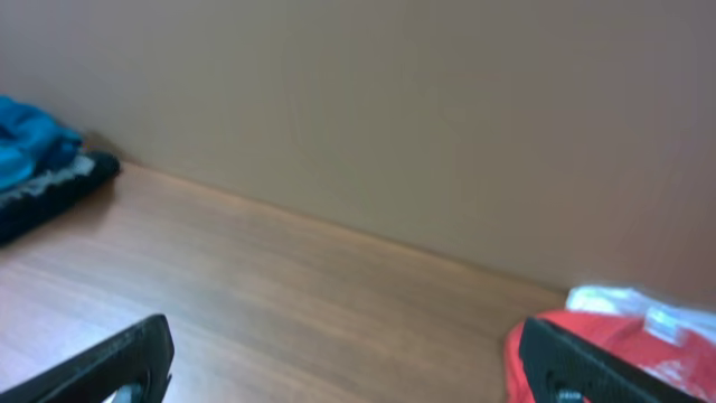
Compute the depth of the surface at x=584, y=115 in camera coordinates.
approximately 35.2 cm
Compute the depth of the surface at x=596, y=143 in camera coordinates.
approximately 36.3 cm
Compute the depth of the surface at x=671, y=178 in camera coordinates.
approximately 35.8 cm
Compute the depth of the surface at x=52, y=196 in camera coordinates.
approximately 55.5 cm
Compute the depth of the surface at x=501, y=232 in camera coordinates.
approximately 47.2 cm
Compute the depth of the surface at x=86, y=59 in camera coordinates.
approximately 55.9 cm
